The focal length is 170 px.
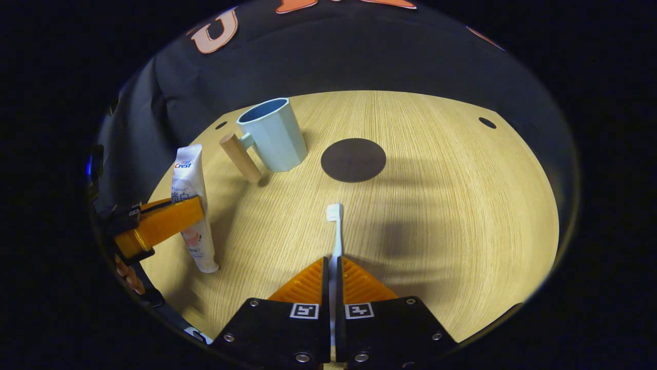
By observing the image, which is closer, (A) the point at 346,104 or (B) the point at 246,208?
(B) the point at 246,208

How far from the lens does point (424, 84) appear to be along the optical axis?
29.8 cm

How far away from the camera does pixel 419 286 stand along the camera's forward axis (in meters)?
0.104

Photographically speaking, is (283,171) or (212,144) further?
(212,144)

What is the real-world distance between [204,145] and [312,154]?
0.408 meters

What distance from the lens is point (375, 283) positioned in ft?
0.304

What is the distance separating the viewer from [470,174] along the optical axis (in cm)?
15.9

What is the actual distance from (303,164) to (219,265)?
0.634 ft

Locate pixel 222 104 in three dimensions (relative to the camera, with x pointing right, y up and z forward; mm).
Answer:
(-470, 422, 497)

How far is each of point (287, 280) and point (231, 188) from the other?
0.179 m

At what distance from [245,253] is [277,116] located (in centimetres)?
17.7

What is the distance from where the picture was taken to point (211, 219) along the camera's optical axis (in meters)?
0.193

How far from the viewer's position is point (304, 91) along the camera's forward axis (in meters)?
0.430

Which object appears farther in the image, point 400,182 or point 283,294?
point 400,182

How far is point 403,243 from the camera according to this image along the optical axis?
13.3 cm

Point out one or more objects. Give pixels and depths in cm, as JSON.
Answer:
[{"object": "white toothbrush", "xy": [334, 213], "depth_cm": 16.4}]

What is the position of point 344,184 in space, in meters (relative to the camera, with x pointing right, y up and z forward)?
(0.016, 0.008, 0.188)

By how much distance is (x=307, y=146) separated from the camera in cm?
24.7
